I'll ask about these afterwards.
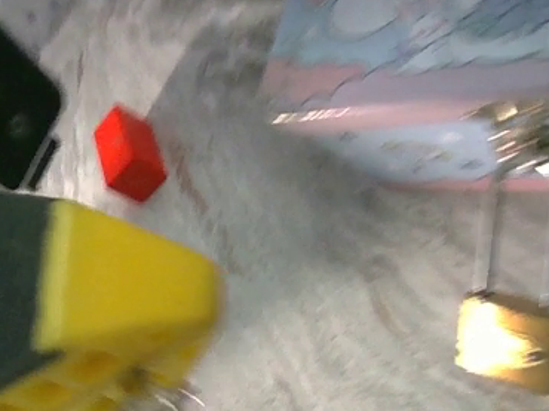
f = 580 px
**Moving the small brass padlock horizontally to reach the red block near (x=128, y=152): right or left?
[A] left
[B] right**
A

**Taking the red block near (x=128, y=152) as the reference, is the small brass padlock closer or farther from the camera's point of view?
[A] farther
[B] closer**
B

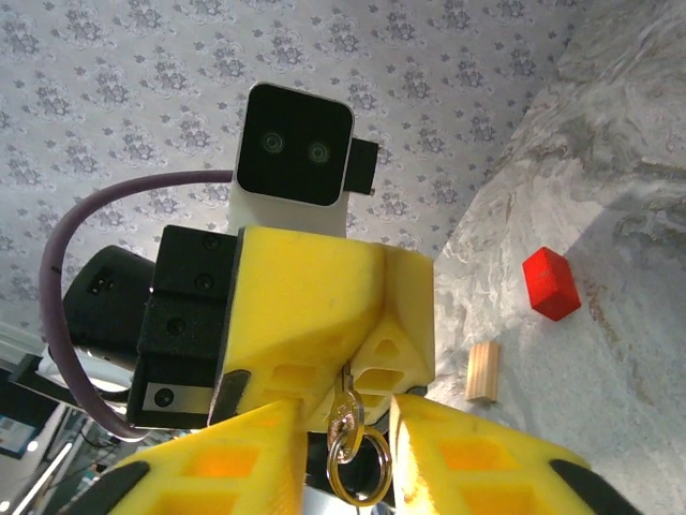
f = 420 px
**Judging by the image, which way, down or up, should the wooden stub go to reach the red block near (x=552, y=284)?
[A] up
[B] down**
A

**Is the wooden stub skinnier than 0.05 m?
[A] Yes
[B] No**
A

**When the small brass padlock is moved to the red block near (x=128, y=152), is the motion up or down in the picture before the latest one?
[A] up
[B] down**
A

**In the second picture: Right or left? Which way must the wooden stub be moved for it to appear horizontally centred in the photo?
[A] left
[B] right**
A

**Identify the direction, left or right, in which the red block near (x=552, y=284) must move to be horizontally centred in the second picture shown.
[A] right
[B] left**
B

